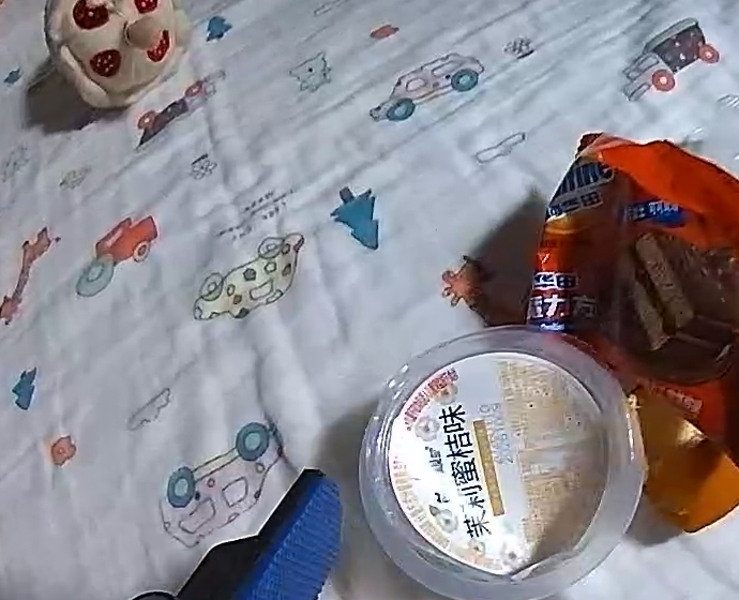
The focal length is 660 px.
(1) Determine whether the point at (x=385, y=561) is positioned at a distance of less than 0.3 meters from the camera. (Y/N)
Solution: Y
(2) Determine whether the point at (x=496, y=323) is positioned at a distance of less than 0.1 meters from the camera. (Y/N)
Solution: N
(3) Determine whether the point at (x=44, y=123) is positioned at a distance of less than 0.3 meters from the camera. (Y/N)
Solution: N
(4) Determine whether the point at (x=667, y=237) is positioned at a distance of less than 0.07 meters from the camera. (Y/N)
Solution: N
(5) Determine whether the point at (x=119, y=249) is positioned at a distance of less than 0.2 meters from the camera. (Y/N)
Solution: N
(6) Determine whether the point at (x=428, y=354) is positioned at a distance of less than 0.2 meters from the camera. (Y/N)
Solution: Y
